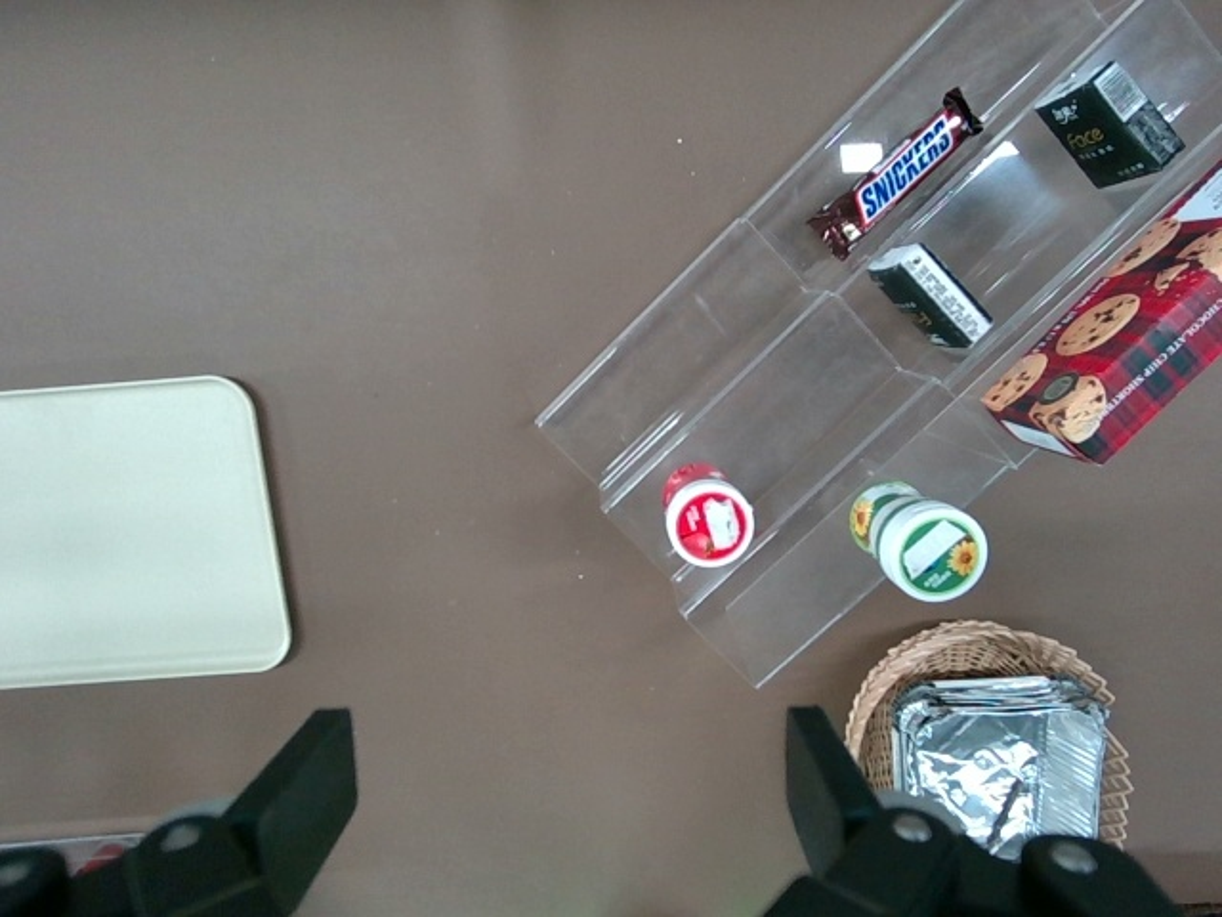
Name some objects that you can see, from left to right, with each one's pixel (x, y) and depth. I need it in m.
- clear plastic tray: [774, 362]; 0.604 m
- brown chocolate bar: [846, 218]; 0.506 m
- small black box: [911, 277]; 0.460 m
- round wicker basket: [955, 648]; 0.631 m

